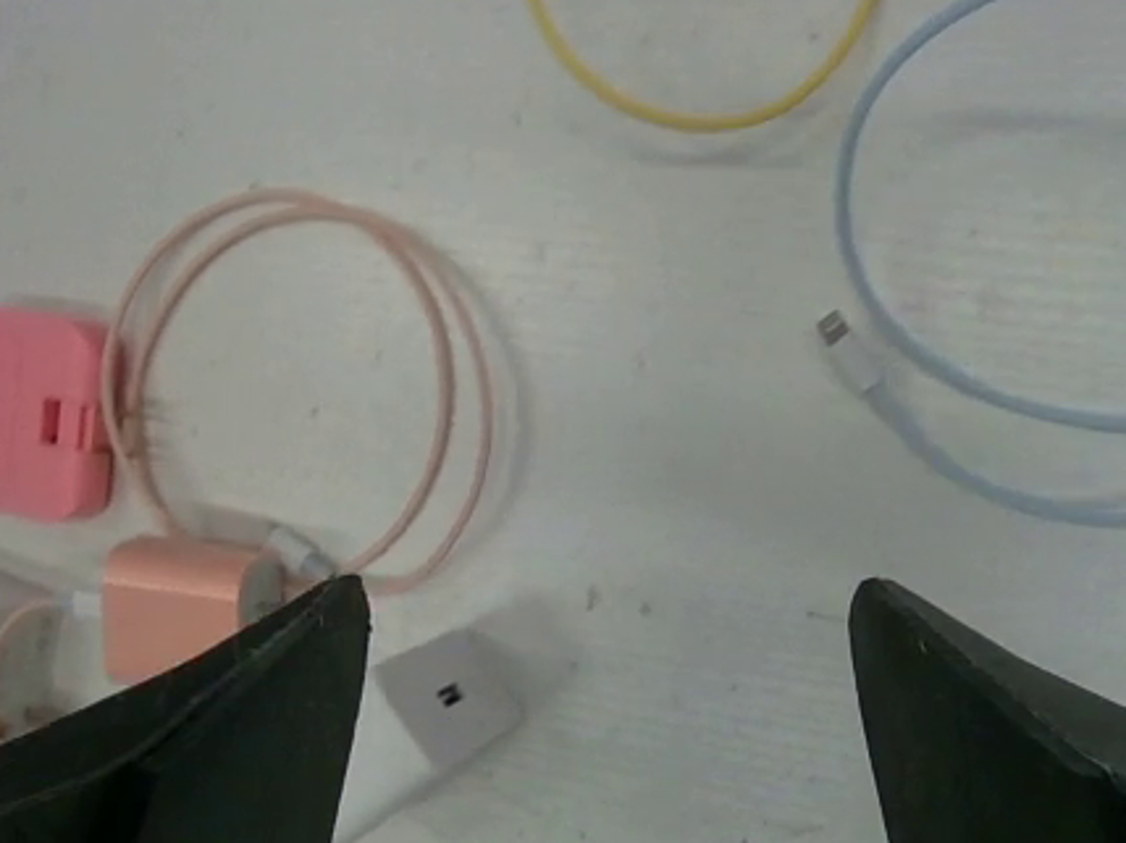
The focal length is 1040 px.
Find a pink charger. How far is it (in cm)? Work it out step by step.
Location: (27, 453)
Endpoints: (28, 308), (28, 518)
Size in pixels = 518 - 308 = 210 px
Actual size ≈ 6.6 cm
Distance from the camera = focal length × actual size / size in pixels = 1040 × 6.6 / 210 = 32.7 cm
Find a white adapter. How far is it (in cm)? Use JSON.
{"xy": [442, 702], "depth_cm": 26.5}
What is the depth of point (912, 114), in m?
0.252
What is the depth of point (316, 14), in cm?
29.8
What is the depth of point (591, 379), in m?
0.282
